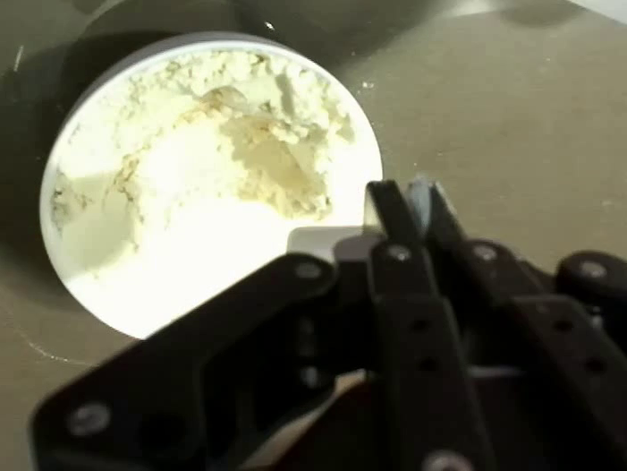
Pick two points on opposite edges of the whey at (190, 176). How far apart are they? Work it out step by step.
Physical span: about 14.4 cm
Opposite edges: (63, 243), (343, 96)
Apparent span = sqrt((343 - 63)^2 + (243 - 96)^2) = 316 px
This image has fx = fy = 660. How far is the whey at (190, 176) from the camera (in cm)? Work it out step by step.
Distance from the camera = focal length * physical span / apparent span = 660 * 14.4 / 316 = 30.1 cm
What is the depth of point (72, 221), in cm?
29.5
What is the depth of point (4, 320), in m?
0.384
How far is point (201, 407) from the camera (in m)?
0.092
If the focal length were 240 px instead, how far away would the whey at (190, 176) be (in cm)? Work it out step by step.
Distance from the camera = focal length * physical span / apparent span = 240 * 14.4 / 316 = 10.9 cm
